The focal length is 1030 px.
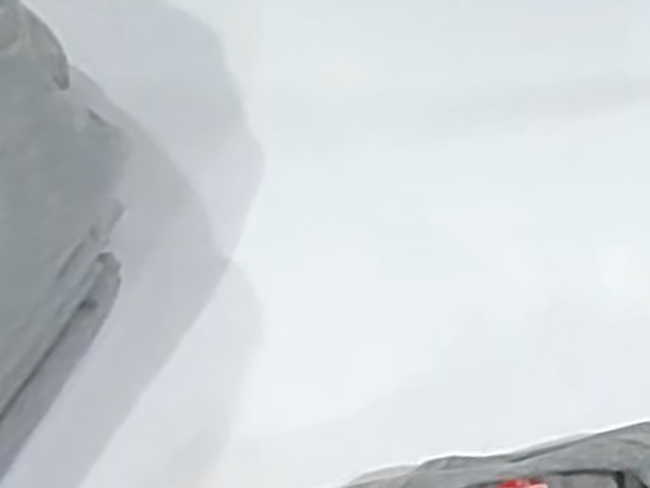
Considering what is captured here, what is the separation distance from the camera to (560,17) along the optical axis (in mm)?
854

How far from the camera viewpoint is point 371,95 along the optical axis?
2.704 ft

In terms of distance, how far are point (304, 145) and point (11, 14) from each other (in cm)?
20.9

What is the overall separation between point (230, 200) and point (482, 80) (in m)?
0.217

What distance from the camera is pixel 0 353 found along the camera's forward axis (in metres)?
0.663

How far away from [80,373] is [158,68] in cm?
26.9

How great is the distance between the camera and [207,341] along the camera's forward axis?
732mm

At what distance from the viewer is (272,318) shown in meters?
0.733

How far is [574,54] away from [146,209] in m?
0.351

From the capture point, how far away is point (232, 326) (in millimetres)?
735

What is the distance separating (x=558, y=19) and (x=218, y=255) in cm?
34.4

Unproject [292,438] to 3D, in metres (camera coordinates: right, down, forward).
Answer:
(-0.017, 0.124, 0.689)

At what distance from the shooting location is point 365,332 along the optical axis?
719 millimetres

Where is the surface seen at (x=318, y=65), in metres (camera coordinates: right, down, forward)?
(-0.002, -0.144, 0.850)

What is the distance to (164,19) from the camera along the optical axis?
90.4cm

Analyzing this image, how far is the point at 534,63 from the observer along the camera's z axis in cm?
82.6

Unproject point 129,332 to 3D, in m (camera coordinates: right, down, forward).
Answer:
(-0.122, 0.058, 0.740)
